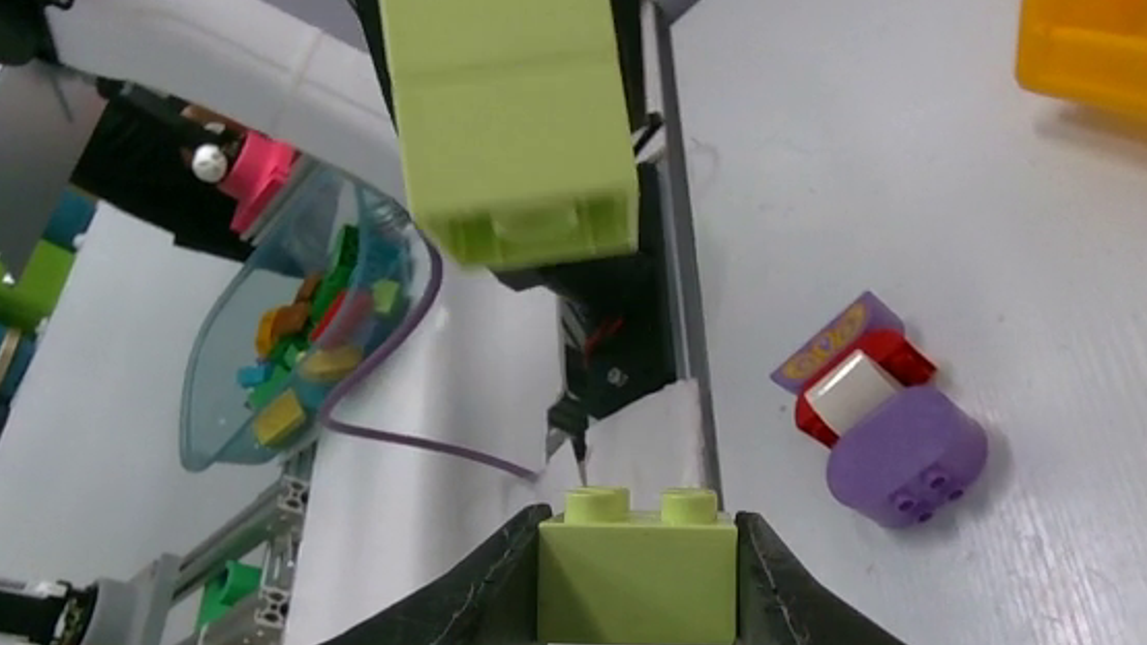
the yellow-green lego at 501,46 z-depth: 113 millimetres
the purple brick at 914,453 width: 60 millimetres
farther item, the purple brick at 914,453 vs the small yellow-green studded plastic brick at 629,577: The purple brick
